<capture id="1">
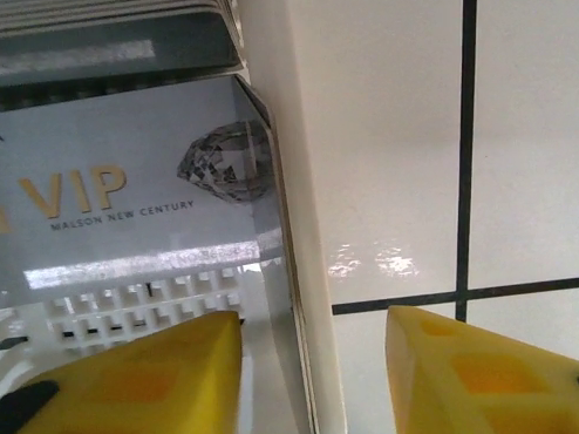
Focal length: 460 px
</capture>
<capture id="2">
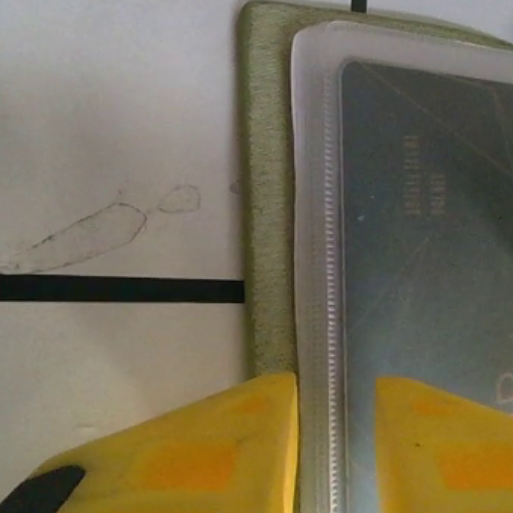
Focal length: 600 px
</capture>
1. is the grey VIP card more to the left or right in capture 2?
right
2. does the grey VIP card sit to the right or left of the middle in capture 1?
left
